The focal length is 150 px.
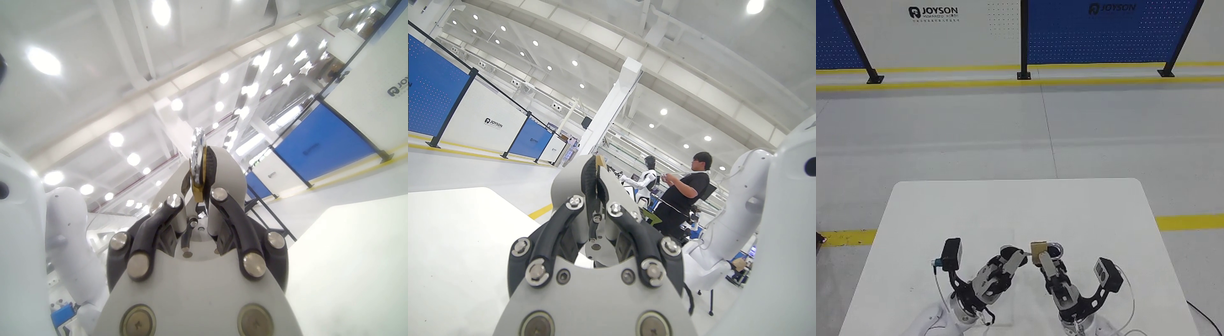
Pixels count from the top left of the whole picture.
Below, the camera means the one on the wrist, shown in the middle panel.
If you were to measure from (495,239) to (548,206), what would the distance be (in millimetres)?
2135

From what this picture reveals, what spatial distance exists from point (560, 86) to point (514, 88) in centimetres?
187.3

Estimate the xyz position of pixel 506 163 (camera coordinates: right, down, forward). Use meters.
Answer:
(-1.853, -0.129, 2.946)

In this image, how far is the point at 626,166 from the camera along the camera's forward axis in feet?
21.826

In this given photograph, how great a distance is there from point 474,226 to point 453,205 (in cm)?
10.0

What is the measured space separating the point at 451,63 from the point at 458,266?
91.14 inches

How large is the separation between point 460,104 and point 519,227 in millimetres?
2328

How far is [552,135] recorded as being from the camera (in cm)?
456.8

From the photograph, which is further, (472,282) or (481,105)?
(481,105)

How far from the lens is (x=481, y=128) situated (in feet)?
7.874

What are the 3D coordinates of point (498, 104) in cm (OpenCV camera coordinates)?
(-168.9, -106.7, 243.0)

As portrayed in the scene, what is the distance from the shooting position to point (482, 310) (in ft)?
0.839

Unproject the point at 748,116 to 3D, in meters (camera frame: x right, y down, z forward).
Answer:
(4.204, -1.524, 4.081)

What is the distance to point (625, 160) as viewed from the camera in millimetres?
6644

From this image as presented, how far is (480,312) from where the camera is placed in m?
0.252

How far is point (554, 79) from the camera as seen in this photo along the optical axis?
21.724ft

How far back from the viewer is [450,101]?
1.739 meters

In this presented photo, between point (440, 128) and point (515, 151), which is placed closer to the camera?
point (440, 128)

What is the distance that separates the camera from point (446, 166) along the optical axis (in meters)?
1.624

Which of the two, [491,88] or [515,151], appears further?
[515,151]

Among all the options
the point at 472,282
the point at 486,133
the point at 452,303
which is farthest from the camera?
the point at 486,133

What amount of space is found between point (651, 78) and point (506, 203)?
5.548m

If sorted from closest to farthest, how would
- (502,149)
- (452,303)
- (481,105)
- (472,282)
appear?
(452,303)
(472,282)
(481,105)
(502,149)
